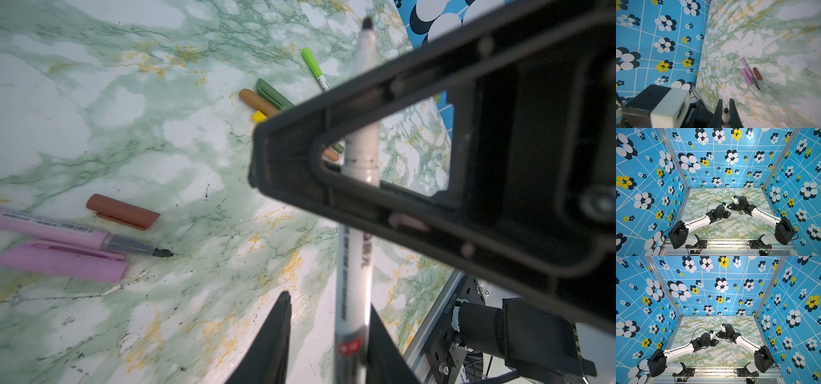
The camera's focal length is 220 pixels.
Relative move from jaws to the light green pen at x=313, y=66? No need to be exact. Answer in a sentence. The displacement from the fingertips to the light green pen at x=313, y=66 in the end-effector frame is 1 cm left, 8 cm up and 28 cm forward.
